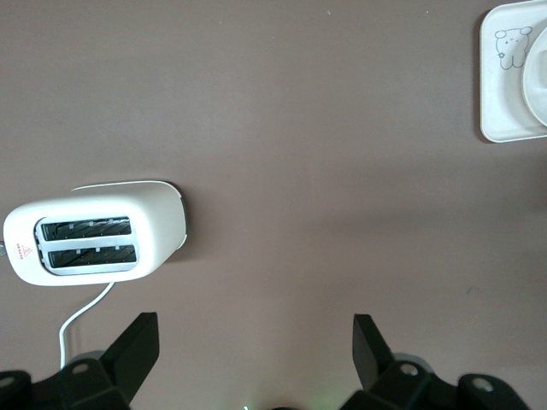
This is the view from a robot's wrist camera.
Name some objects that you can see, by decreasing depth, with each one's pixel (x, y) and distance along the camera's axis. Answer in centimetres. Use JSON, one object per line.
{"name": "white rectangular tray", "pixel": [508, 32], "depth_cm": 54.7}
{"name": "white toaster", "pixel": [125, 231], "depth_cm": 48.6}

